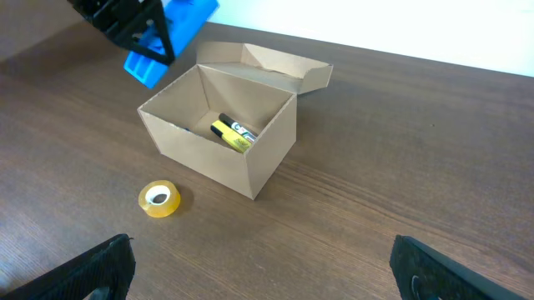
In a straight line, how far is the yellow highlighter from the fingertips (meters)? Answer: Close to 0.380 m.
sideways offset the yellow tape roll vs gripper
In meters, please. Answer: 0.157 m left, roughly.
How far is it, along the gripper's heading, from the fingertips to the yellow tape roll (meters)? Answer: About 0.266 m, forward only.
